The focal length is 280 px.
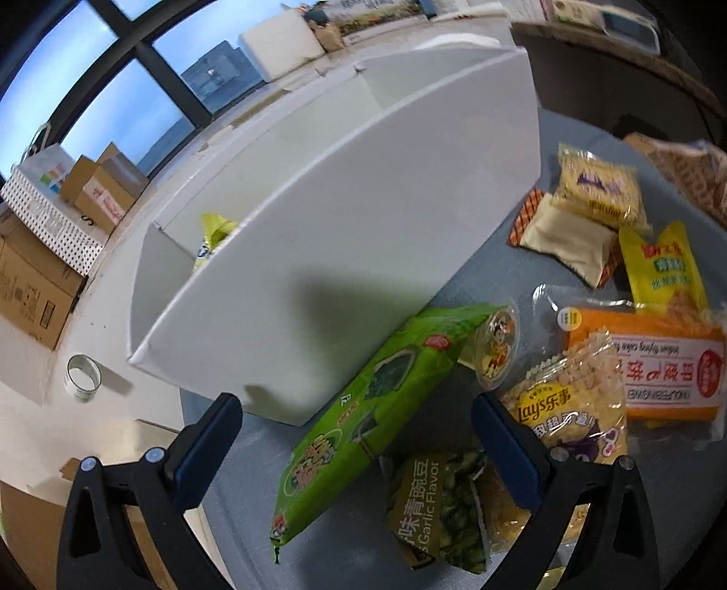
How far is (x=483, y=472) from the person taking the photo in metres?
0.099

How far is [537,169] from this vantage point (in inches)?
6.79

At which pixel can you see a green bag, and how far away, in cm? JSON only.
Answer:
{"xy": [373, 408], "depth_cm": 10.3}

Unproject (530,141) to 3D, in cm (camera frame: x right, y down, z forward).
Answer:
(12.5, -12.6, 14.5)

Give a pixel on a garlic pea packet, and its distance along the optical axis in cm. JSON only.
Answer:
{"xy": [435, 499], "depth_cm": 9.6}

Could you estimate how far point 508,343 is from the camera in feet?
0.414

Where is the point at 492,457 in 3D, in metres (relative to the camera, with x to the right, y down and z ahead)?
(0.047, 0.050, 0.080)

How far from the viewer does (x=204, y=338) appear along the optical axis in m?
0.093

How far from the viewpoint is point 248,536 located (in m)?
0.141

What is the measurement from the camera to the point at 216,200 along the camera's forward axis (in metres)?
0.234

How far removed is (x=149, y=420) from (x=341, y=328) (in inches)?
27.00

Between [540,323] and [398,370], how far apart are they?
0.095 meters

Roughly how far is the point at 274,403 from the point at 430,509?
0.310ft

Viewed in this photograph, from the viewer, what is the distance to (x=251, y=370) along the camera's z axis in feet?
0.382

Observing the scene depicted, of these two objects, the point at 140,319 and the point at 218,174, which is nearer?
the point at 140,319

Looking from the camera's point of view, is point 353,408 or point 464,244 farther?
point 464,244

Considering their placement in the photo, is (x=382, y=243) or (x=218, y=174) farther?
(x=218, y=174)

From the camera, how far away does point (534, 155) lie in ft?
0.523

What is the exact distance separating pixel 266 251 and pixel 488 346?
3.99 inches
